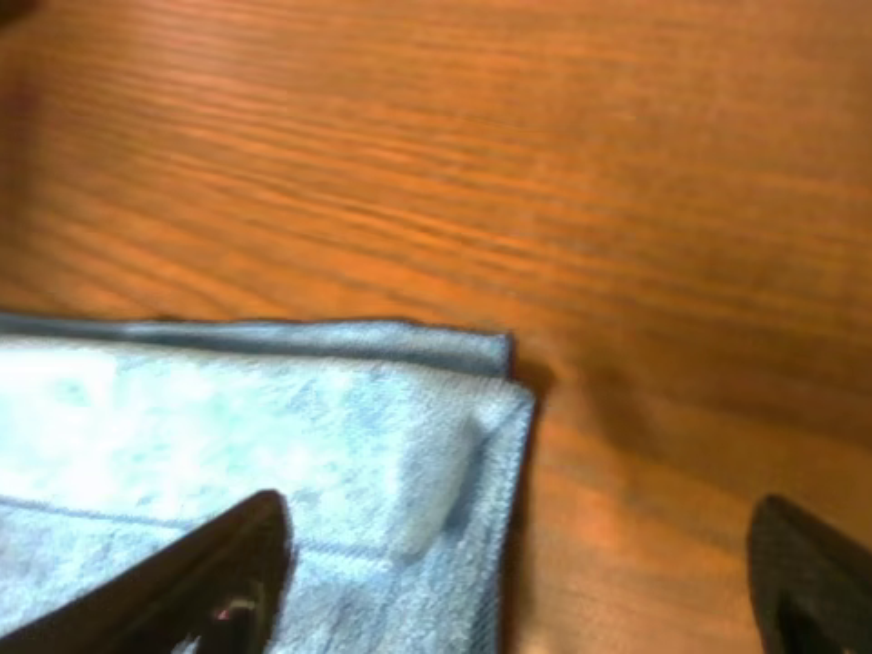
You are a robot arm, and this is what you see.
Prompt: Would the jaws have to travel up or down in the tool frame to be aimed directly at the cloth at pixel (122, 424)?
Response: down

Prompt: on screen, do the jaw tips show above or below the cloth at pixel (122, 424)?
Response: below

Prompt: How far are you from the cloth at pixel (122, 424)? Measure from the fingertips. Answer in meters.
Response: 0.158m

